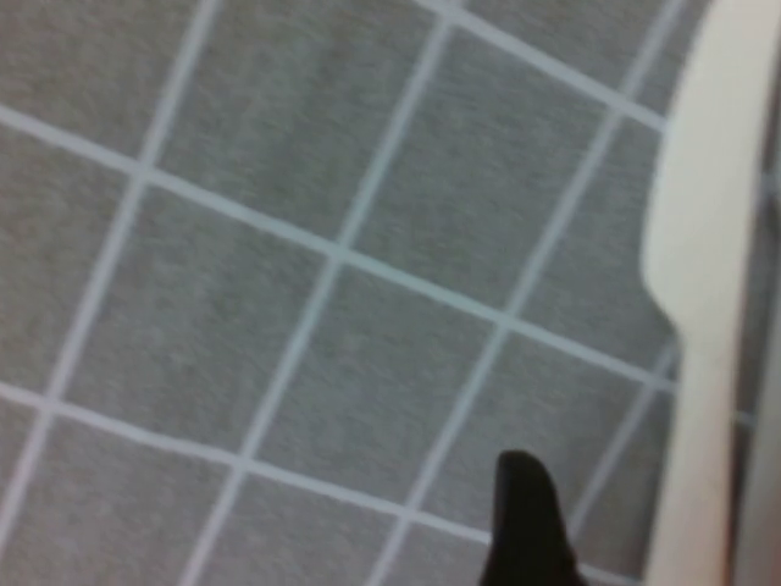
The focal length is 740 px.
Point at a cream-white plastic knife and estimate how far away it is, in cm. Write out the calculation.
Pixel: (702, 307)
Edges: (645, 286), (746, 296)
Size in the image = √((746 − 645)² + (296 − 286)²) = 101 px
Real size ≈ 2.3 cm
Depth = focal length × real size ÷ size in the image = 740 × 2.3 ÷ 101 = 16.9 cm
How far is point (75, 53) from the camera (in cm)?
12.5
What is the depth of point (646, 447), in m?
0.17
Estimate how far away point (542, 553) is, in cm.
8.5
